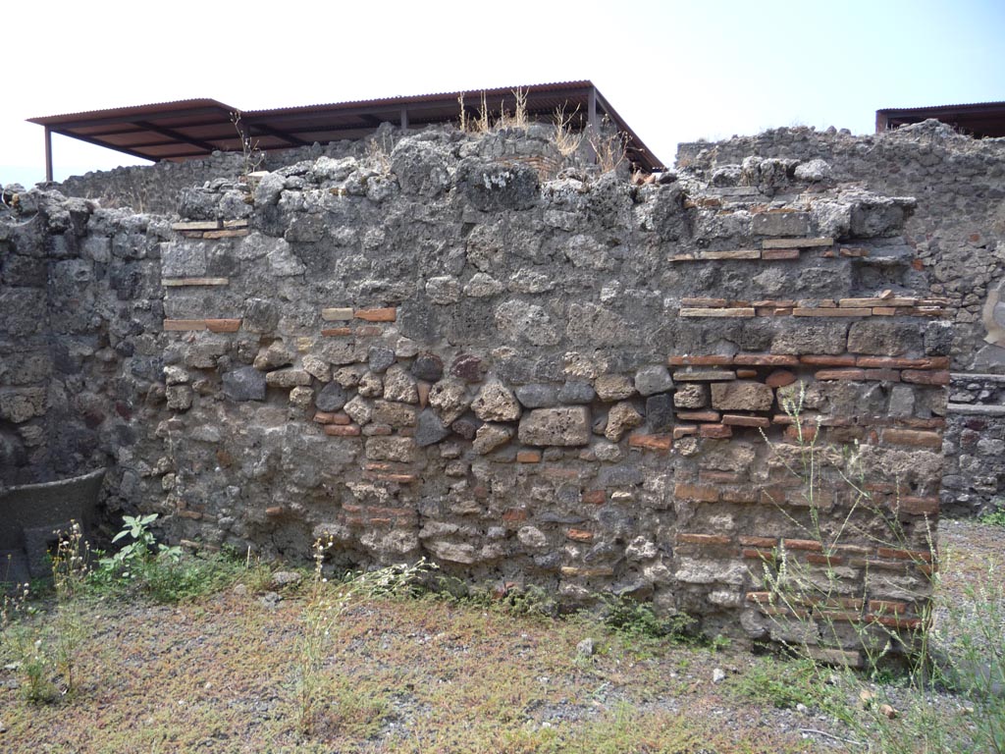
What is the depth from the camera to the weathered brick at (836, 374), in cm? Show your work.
Edges: (814, 374), (864, 374)
Actual size across the line of sight: about 22.9 cm
Apparent size = 864 - 814 = 50 px
Focal length: about 870 px
Distance = focal length * actual size / apparent size = 870 * 22.9 / 50 = 398.5 cm
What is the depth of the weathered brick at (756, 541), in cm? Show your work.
Edges: (739, 540), (777, 543)
Actual size across the line of sight: about 17.9 cm
Apparent size = sqrt((777 - 739)^2 + (543 - 540)^2) = 38 px
Distance = focal length * actual size / apparent size = 870 * 17.9 / 38 = 409.8 cm
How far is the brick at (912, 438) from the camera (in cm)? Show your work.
Edges: (882, 436), (943, 440)
Actual size across the line of sight: about 27.4 cm
Apparent size = sqrt((943 - 882)^2 + (440 - 436)^2) = 61 px
Distance = focal length * actual size / apparent size = 870 * 27.4 / 61 = 390.8 cm
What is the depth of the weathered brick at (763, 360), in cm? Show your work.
Edges: (734, 360), (799, 360)
Actual size across the line of sight: about 30.6 cm
Apparent size = 799 - 734 = 65 px
Distance = focal length * actual size / apparent size = 870 * 30.6 / 65 = 409.6 cm
